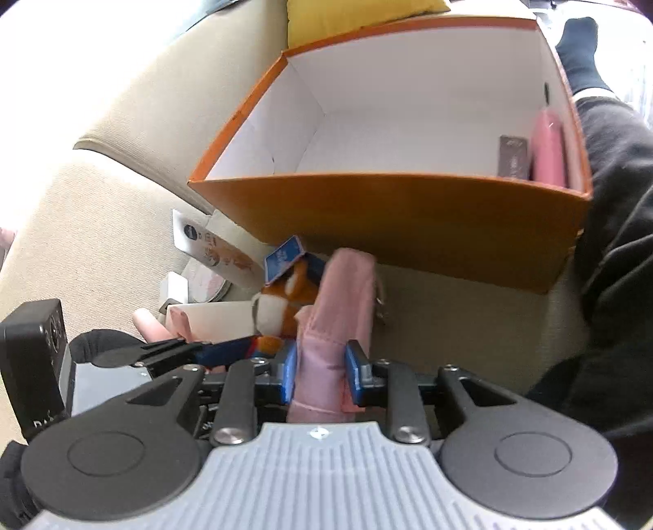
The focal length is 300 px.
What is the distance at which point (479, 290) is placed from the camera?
0.20m

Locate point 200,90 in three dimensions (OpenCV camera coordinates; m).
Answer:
(-0.250, -0.374, 0.493)

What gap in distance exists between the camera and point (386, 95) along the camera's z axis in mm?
314

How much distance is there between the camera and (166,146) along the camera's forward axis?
1.475 ft

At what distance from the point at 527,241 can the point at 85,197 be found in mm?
546

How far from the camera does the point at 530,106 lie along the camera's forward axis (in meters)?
0.23

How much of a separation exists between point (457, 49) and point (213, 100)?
1.570 feet

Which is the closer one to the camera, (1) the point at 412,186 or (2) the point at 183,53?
(1) the point at 412,186

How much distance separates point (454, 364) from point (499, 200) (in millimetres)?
117

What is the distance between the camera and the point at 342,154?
327 millimetres

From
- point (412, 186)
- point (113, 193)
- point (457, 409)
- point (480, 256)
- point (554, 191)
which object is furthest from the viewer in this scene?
point (113, 193)

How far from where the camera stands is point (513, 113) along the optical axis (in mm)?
240

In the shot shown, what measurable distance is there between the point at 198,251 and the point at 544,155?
27.8 cm

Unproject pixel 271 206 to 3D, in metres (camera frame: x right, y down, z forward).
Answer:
(-0.040, -0.052, 0.222)

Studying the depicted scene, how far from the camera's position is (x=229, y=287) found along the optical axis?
13.47 inches

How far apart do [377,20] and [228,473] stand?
0.76 metres

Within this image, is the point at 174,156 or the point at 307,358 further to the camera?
the point at 174,156

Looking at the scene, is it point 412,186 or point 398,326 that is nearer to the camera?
point 412,186

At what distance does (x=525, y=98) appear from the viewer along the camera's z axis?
0.738 feet

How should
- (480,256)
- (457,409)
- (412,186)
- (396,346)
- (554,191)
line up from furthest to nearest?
(396,346) > (480,256) > (412,186) > (554,191) > (457,409)

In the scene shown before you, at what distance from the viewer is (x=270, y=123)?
0.31 meters

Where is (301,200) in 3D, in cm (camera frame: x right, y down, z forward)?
(-1.5, -5.0, 19.6)

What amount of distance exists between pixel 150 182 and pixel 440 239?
466 mm
